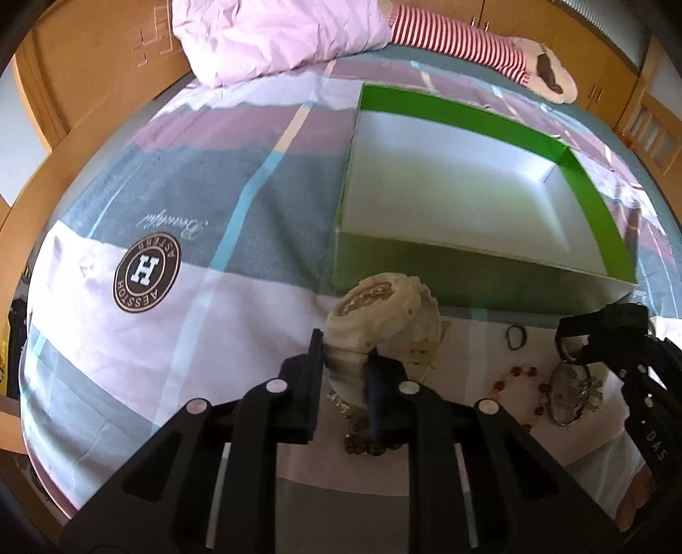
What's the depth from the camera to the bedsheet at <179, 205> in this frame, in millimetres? about 224 millimeters
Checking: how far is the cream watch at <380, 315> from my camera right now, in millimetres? about 104 millimeters
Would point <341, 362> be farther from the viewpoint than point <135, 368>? no
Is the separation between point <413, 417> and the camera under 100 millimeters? yes
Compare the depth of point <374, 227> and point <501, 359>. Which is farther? point <374, 227>
